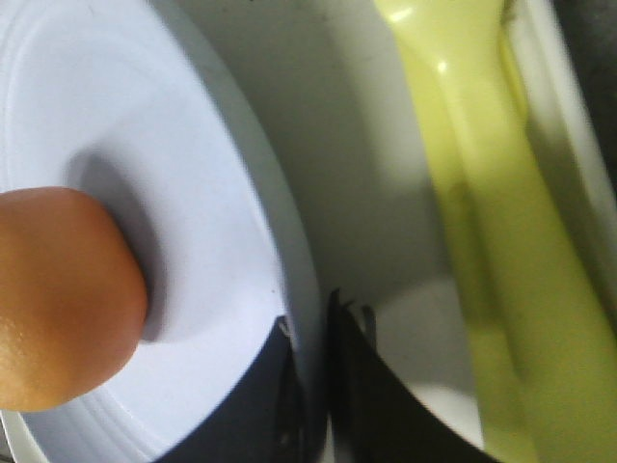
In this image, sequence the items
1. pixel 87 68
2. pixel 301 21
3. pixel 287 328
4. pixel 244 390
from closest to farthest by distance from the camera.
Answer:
pixel 244 390, pixel 287 328, pixel 301 21, pixel 87 68

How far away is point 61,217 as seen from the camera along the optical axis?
0.151m

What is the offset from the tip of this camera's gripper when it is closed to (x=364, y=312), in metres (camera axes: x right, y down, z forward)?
(0.013, -0.007, 0.013)

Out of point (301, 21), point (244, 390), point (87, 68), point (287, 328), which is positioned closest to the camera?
point (244, 390)

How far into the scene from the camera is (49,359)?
14.1 centimetres

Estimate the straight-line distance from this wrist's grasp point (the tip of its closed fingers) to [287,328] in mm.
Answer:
18

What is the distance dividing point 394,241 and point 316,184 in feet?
0.089

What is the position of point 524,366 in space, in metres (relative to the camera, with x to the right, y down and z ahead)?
(0.043, 0.028, 0.094)

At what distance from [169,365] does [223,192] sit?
0.079 metres

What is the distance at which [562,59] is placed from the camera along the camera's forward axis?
85 mm

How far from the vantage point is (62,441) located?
0.215 metres

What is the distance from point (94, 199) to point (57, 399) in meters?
0.069

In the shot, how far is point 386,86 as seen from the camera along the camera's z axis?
0.116m

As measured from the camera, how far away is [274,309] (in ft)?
0.434

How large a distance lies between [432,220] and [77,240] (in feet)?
0.355

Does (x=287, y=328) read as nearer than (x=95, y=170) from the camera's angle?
Yes

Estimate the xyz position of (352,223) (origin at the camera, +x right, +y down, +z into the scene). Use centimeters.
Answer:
(1.3, 0.1, 12.7)

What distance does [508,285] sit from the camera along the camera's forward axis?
0.093m

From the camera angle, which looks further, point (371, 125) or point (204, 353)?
point (204, 353)

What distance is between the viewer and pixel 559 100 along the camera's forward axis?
8.6 cm

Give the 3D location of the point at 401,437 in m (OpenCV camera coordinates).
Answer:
(0.013, 0.030, 0.066)

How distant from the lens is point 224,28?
14.4cm

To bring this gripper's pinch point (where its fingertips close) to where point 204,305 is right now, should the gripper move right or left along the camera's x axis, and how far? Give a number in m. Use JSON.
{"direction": "left", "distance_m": 0.036}

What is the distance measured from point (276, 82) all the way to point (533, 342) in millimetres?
93

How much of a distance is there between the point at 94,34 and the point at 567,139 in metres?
0.131

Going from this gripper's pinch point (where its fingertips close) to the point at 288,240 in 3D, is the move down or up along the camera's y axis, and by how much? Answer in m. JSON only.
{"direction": "up", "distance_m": 0.028}

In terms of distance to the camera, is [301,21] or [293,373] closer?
[293,373]
